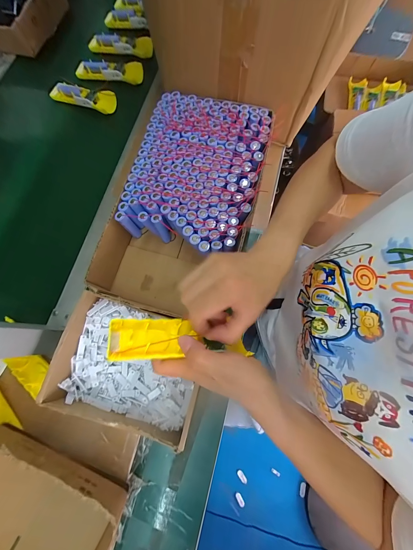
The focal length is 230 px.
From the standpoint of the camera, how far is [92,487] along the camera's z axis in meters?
0.295

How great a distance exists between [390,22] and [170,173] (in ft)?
3.384

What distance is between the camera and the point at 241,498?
944 mm

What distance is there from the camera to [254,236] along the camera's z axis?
1.466 feet

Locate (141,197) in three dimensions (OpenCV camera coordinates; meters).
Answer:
(-0.111, -0.133, 0.391)

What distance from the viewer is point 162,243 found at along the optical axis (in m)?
0.439

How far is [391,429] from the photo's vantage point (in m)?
0.176

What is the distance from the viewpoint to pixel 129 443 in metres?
0.354

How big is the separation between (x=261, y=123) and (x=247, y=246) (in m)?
0.223

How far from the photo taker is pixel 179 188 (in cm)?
39.4

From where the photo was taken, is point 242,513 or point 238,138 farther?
point 242,513

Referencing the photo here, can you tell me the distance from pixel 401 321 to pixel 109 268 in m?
0.387

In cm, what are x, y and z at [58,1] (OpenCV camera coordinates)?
(-35.7, -65.9, 55.0)

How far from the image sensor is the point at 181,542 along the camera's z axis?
0.329 meters

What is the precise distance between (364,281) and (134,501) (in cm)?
44.0

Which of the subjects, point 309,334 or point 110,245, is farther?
point 110,245

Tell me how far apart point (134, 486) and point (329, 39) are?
0.719m

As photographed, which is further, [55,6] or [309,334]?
[55,6]

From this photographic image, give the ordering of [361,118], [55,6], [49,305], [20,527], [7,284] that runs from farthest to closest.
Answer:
[49,305] > [7,284] > [55,6] > [20,527] > [361,118]

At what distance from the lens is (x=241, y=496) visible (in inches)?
37.41

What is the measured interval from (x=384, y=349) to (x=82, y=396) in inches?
15.74

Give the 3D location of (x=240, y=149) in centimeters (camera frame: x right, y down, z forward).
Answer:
(6.1, -22.3, 40.5)

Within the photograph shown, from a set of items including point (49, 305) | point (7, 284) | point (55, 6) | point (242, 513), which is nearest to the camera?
point (55, 6)
